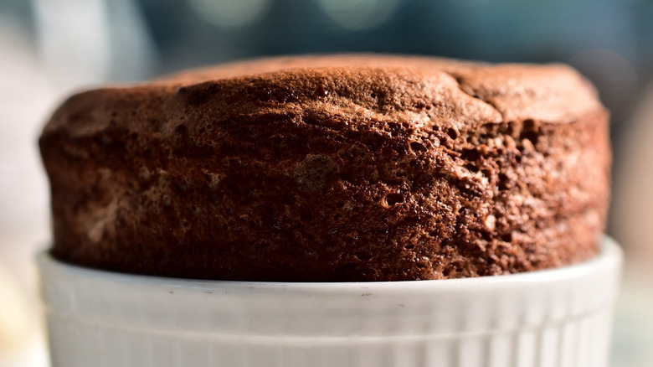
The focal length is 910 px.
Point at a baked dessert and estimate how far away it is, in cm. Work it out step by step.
Location: (332, 173)
Edge pixels: (52, 177), (609, 164)
Apparent span = sqrt((609 - 52)^2 + (177 - 164)^2) = 557 px
Physical span ≈ 8.5 cm
Depth = focal length * physical span / apparent span = 910 * 8.5 / 557 = 13.9 cm
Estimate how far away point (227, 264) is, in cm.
13.9
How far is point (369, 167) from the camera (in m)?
0.134
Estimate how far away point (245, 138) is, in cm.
13.5
